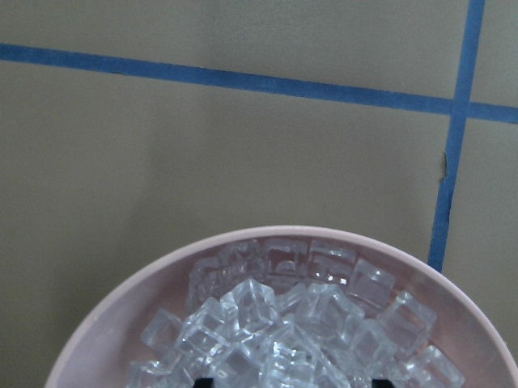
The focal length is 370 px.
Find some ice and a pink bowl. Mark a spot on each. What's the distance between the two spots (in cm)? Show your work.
Ice: at (407, 321), depth ~ 18.4 cm
Pink bowl: at (95, 356), depth ~ 17.0 cm
Difference across the image ~ 14.8 cm
Depth difference = 18.4 - 17.0 = 1.4 cm
Distance = sqrt(difference across the image**2 + depth difference**2) = sqrt(14.8**2 + 1.4**2) = 14.9 cm
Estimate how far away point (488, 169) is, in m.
0.24
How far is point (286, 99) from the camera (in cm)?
23.3
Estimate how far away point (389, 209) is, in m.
0.24
